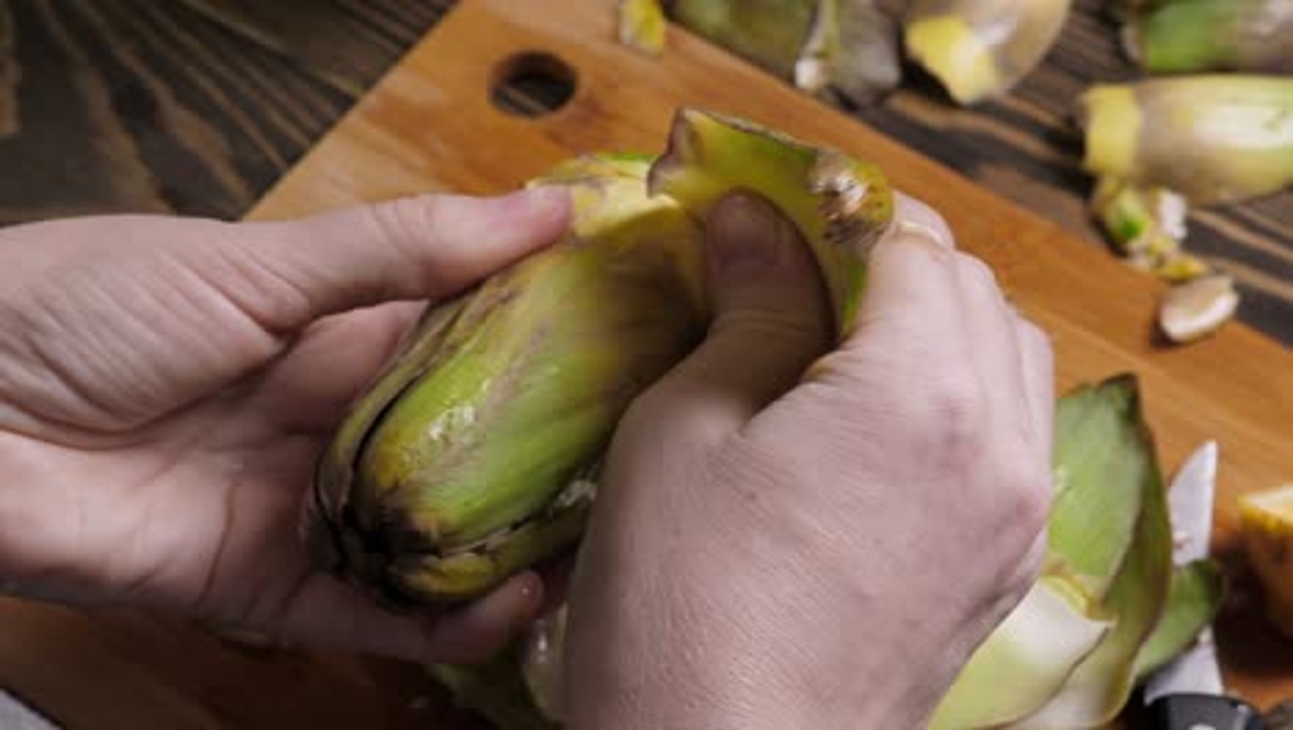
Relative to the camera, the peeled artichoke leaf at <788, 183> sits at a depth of 392 mm.
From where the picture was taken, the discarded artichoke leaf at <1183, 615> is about 481 mm away.
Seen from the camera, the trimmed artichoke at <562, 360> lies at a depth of 411 mm.
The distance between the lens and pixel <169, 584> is 464 mm.
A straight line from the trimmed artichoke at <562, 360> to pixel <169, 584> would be 110 mm long.
